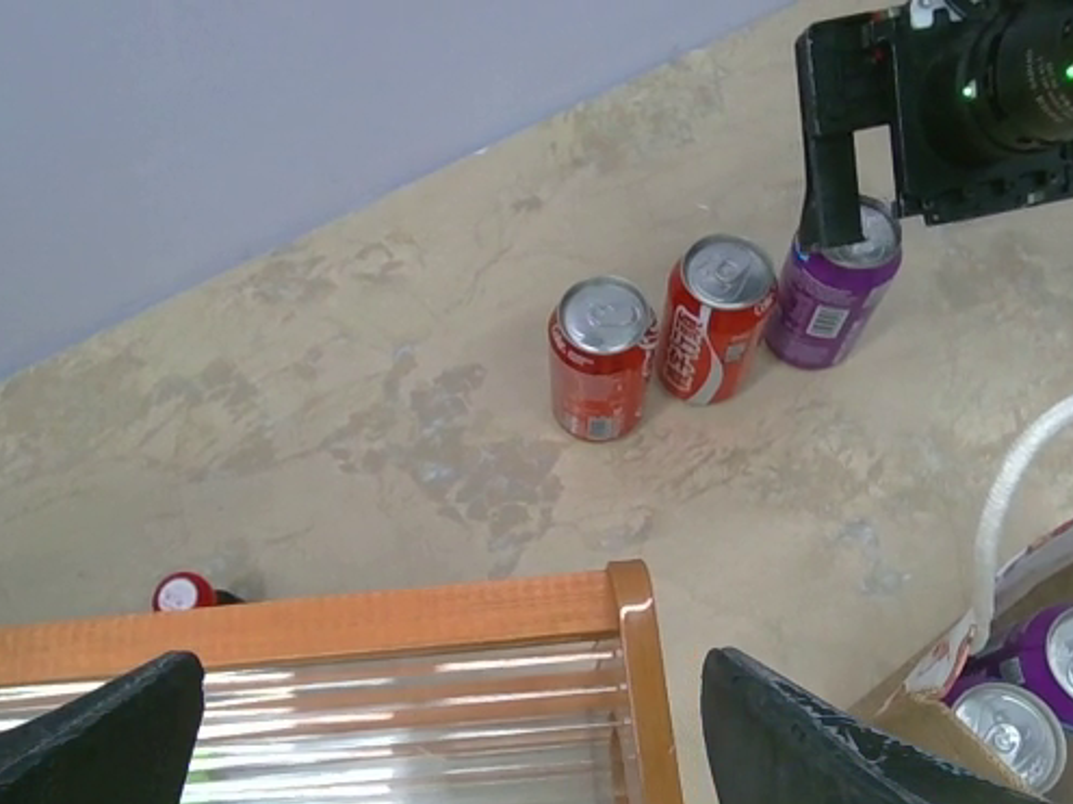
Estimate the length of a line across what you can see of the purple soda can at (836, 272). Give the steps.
Actual size ≈ 11.8 cm
Opposite edges: (786, 362), (877, 199)
Apparent size = √((877 − 786)² + (362 − 199)²) = 187 px
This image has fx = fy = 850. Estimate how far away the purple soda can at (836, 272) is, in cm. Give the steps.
Distance from the camera = focal length × actual size ÷ apparent size = 850 × 11.8 ÷ 187 = 53.6 cm
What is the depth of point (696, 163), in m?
0.665
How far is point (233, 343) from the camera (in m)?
0.642
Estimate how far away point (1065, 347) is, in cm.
58.5
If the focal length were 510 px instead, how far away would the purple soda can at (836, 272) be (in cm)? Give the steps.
Distance from the camera = focal length × actual size ÷ apparent size = 510 × 11.8 ÷ 187 = 32.2 cm
